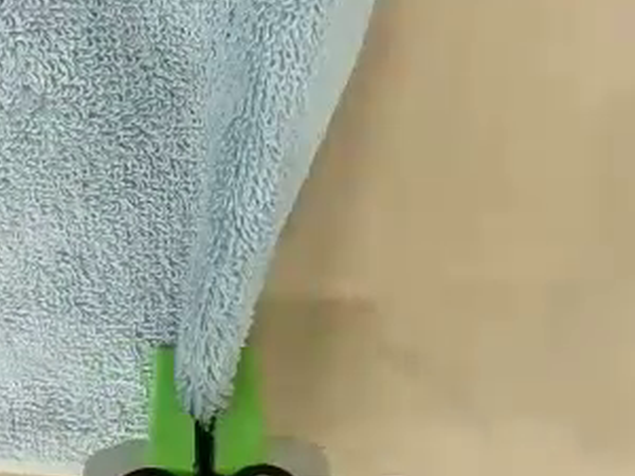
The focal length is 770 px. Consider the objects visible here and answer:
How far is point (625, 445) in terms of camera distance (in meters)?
0.176

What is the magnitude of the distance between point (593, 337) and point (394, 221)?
0.181ft

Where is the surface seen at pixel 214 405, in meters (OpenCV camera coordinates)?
(-0.018, 0.030, 0.133)

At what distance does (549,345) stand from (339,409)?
1.85 inches

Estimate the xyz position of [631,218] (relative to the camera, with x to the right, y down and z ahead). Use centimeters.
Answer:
(6.5, -0.3, 15.0)

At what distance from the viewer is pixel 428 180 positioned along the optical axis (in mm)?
142

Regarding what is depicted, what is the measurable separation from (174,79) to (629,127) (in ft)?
0.287

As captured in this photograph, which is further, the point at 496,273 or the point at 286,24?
the point at 496,273

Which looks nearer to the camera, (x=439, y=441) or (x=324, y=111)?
(x=324, y=111)

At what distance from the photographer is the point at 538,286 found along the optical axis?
6.06 inches

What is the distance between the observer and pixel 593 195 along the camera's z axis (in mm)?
147

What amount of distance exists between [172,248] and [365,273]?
3.7 cm

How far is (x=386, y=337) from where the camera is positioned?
155 millimetres

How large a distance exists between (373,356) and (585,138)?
61 mm

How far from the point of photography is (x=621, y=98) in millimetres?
139

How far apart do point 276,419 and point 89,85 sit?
8.0 cm

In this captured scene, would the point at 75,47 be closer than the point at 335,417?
Yes

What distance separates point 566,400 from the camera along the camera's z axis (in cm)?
16.7

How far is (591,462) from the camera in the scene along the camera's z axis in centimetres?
17.7

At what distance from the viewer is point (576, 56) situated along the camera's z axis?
13.5cm

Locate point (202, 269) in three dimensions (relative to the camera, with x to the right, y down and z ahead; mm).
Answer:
(-21, 6, 139)
